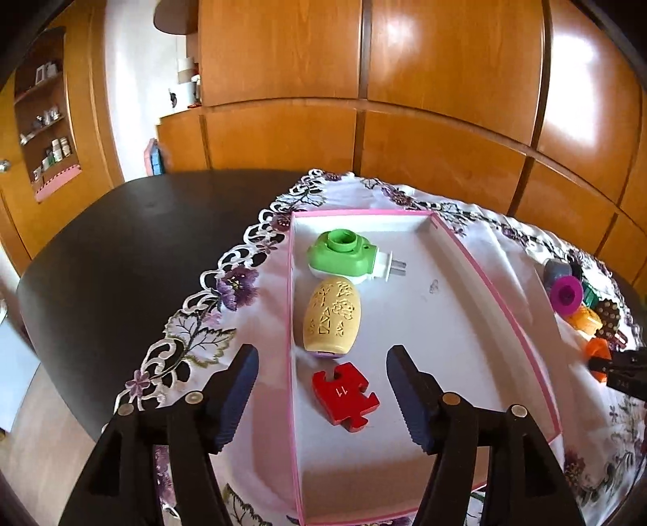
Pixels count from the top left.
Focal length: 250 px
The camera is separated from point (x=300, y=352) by 0.180 m.
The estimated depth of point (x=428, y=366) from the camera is 0.171 m.
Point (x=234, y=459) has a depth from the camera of 0.122 m.
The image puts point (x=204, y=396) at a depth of 0.072 m.
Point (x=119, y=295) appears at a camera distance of 0.226 m.
